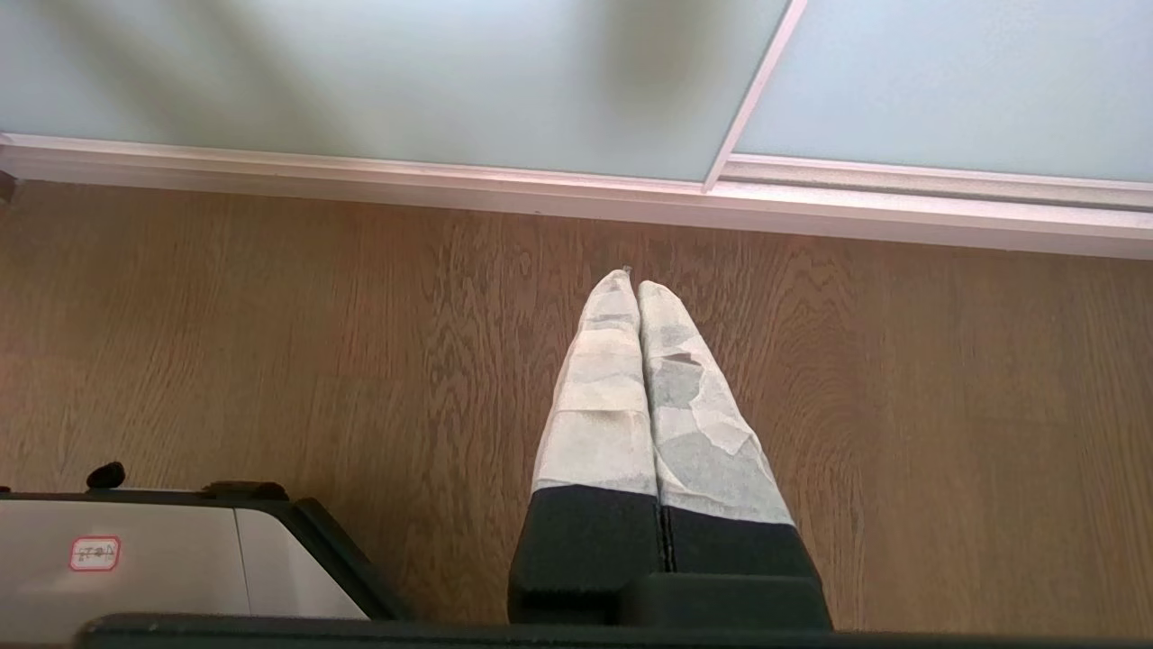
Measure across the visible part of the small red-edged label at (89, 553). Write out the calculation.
Physical span ≈ 3.5 cm
Opposite edges: (69, 553), (119, 553)
Span in the image = 119 - 69 = 50 px
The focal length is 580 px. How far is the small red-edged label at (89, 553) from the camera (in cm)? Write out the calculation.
Depth = focal length * physical span / span in the image = 580 * 3.5 / 50 = 40.6 cm
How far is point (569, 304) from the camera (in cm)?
73.6
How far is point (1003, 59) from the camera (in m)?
0.445
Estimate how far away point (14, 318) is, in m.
0.705
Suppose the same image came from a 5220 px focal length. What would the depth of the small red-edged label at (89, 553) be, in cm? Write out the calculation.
Depth = focal length * physical span / span in the image = 5220 * 3.5 / 50 = 365.4 cm
